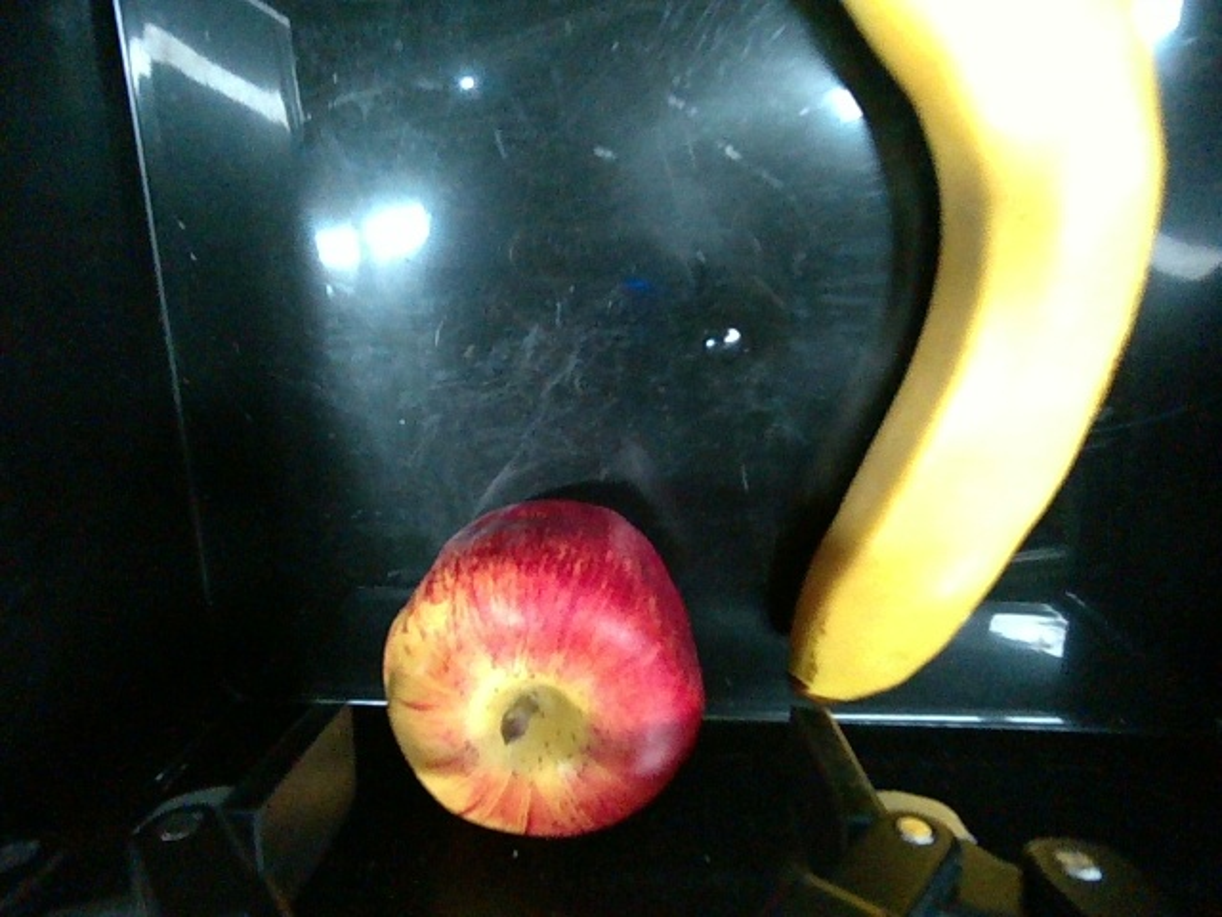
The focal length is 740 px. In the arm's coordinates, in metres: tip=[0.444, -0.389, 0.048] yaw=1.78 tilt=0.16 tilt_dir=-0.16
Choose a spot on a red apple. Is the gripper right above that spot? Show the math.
Red apple: at (543, 671)
Where the gripper would land: (570, 746)
Error right in the picture ≈ -0.003 m
Error up in the picture ≈ 0.027 m
Picture right, in the arm's axes = (cos(yaw), sin(yaw)) = (cos(1.78), sin(1.78)) = (-0.208, 0.978)
Picture up, in the arm's axes = (-sin(yaw), cos(yaw)) = (-0.978, -0.208)
Move = error right * picture right + error up * picture up = -0.003 * (-0.208, 0.978) + 0.027 * (-0.978, -0.208) = (-0.026, -0.009) m
Goal = tip + move = (0.444, -0.389) + (-0.026, -0.009) = (0.418, -0.398) m
Distance to move = sqrt((-0.026)^2 + (-0.009)^2) = 0.028 m
Lined up (within 0.02 m)? 0.028 >= 0.02, so no
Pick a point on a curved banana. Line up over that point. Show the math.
Curved banana: at (991, 365)
Where the gripper would land: (570, 746)
Error right in the picture ≈ 0.086 m
Error up in the picture ≈ 0.083 m
Picture right, in the arm's axes = (cos(yaw), sin(yaw)) = (cos(1.78), sin(1.78)) = (-0.208, 0.978)
Picture up, in the arm's axes = (-sin(yaw), cos(yaw)) = (-0.978, -0.208)
Move = error right * picture right + error up * picture up = 0.086 * (-0.208, 0.978) + 0.083 * (-0.978, -0.208) = (-0.099, 0.067) m
Goal = tip + move = (0.444, -0.389) + (-0.099, 0.067) = (0.345, -0.322) m
Distance to move = sqrt((-0.099)^2 + 0.067^2) = 0.120 m
Already lined up (within 0.02 m)? 0.120 >= 0.02, so no
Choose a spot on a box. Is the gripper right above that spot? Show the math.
Box: at (573, 287)
Where the gripper would land: (570, 746)
Error right in the picture ≈ -0.002 m
Error up in the picture ≈ 0.100 m
Picture right, in the arm's axes = (cos(yaw), sin(yaw)) = (cos(1.78), sin(1.78)) = (-0.208, 0.978)
Picture up, in the arm's axes = (-sin(yaw), cos(yaw)) = (-0.978, -0.208)
Move = error right * picture right + error up * picture up = -0.002 * (-0.208, 0.978) + 0.100 * (-0.978, -0.208) = (-0.097, -0.023) m
Goal = tip + move = (0.444, -0.389) + (-0.097, -0.023) = (0.347, -0.412) m
Distance to move = sqrt((-0.097)^2 + (-0.023)^2) = 0.100 m
Lined up (within 0.02 m)? 0.100 >= 0.02, so no
